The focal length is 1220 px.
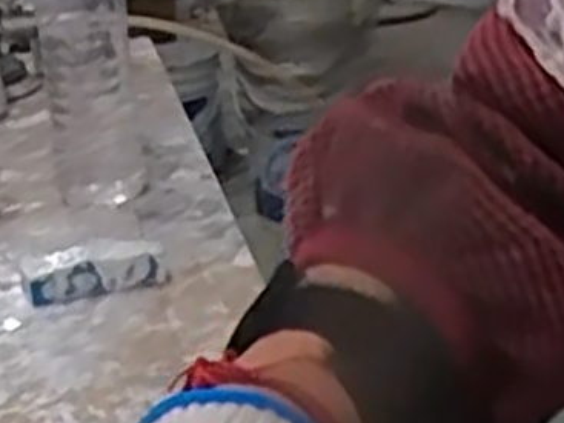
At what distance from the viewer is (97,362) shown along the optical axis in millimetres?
554

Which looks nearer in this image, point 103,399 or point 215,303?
point 103,399

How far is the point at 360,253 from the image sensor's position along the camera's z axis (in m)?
0.315

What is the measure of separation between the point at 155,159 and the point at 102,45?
12.0 centimetres

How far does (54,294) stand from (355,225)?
0.334 m

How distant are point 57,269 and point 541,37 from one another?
34.9 centimetres

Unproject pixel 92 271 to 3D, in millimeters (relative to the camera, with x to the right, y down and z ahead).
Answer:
(-97, 31, 628)

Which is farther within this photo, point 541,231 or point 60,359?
point 60,359

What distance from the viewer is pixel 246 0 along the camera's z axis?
8.721ft

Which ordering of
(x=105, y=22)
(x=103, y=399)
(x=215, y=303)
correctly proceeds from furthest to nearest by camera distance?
(x=105, y=22)
(x=215, y=303)
(x=103, y=399)

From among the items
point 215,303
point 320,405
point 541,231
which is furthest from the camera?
point 215,303

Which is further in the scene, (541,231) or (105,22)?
(105,22)

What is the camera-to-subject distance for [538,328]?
0.306 meters

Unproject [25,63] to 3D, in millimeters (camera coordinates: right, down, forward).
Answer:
(-236, -137, 1113)

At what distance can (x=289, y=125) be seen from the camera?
9.182 feet

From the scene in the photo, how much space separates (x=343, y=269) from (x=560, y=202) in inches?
2.25

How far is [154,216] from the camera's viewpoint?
76.0 centimetres

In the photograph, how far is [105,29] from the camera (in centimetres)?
76.3

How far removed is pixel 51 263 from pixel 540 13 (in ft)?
1.158

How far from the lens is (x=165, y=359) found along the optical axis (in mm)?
556

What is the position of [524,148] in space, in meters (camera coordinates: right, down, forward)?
(0.060, -0.016, 0.323)

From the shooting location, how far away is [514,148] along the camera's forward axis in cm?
32.4

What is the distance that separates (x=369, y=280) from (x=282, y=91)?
2475 mm
